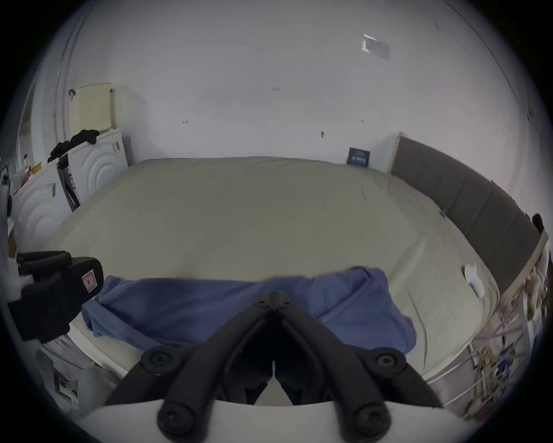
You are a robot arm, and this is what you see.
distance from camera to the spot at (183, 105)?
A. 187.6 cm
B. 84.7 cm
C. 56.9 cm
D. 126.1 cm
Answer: B. 84.7 cm
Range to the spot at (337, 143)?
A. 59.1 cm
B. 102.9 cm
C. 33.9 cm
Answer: B. 102.9 cm
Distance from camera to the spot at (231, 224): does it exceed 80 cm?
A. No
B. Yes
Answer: A. No
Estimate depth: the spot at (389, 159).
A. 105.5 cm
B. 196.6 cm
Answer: A. 105.5 cm
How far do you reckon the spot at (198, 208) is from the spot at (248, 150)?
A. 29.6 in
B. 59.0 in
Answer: A. 29.6 in
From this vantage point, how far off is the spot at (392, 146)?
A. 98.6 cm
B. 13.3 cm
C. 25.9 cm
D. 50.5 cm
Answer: A. 98.6 cm
